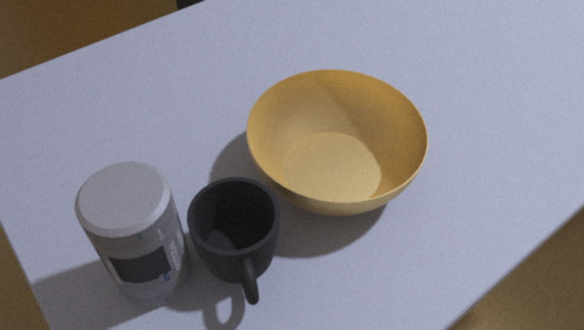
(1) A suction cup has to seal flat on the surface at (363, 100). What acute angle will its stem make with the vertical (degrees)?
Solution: 63
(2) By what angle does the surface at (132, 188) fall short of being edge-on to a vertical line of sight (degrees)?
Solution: 90
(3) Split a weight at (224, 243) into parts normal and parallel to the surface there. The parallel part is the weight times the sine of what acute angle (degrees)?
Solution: 0
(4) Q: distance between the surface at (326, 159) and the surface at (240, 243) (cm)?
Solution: 13.6
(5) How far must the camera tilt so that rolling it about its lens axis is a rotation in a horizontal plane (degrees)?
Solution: 39
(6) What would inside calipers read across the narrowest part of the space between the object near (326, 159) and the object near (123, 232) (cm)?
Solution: 8.4
